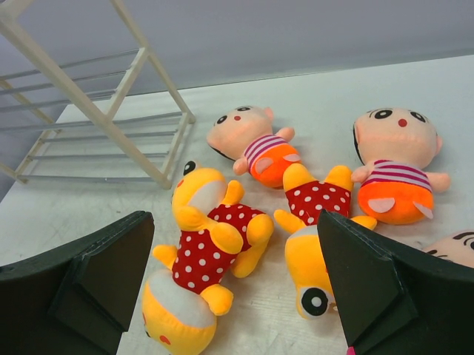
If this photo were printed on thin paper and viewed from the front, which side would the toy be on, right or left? Right
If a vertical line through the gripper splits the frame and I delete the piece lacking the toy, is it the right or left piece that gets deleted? Left
